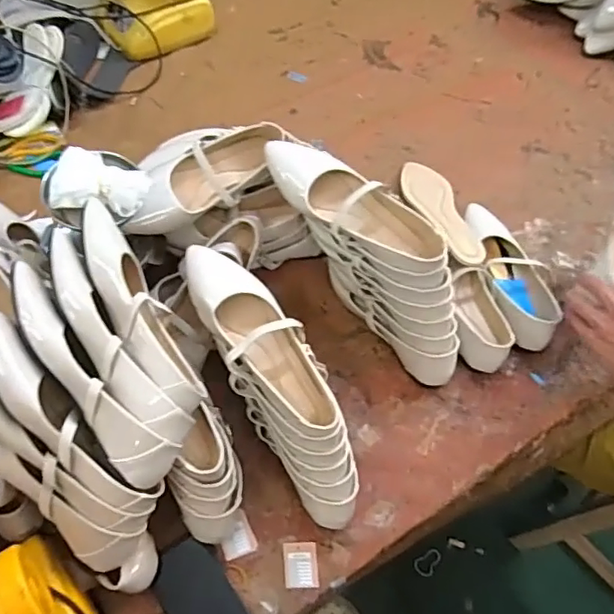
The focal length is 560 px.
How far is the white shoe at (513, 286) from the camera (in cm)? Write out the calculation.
Edge pixels: (473, 203), (540, 351)
True size across the line of sight ≈ 25.4 cm
Size in the image = √((540 − 473)² + (351 − 203)²) = 162 px
Depth = focal length × true size ÷ size in the image = 560 × 25.4 ÷ 162 = 87.8 cm
